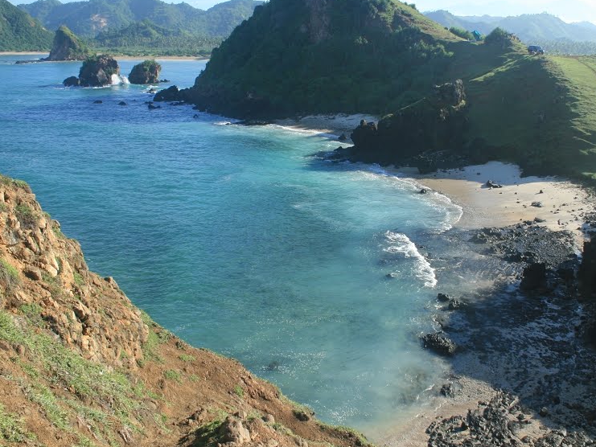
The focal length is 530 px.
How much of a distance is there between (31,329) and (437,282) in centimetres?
3031

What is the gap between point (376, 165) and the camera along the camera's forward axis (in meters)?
75.0

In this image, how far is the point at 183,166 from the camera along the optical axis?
238ft

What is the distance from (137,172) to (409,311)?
44.4m

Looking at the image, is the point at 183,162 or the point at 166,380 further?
the point at 183,162

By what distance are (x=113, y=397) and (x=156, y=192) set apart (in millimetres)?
46983

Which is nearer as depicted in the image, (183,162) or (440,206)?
(440,206)

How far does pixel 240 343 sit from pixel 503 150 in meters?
52.4

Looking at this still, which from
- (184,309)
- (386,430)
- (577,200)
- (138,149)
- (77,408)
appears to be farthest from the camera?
(138,149)

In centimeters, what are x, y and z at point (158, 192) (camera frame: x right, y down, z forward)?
(-1550, -354, 6044)

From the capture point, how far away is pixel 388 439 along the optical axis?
83.8 ft

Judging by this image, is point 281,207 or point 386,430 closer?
point 386,430

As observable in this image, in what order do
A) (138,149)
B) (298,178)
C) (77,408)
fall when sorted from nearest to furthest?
(77,408) < (298,178) < (138,149)

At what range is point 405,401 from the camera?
2814 centimetres

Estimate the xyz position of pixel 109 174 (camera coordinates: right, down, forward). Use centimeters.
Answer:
(-2317, -620, 6700)

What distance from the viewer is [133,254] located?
4326cm

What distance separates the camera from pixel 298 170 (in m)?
72.1

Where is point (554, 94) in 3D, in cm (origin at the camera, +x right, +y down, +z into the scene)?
(3814, -1917, 7542)

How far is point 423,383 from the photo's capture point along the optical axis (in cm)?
2942

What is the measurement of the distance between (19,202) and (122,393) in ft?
23.8

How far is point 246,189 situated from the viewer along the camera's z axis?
63.3 meters

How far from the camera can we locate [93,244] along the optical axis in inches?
1754

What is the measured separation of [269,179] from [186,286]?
102 feet
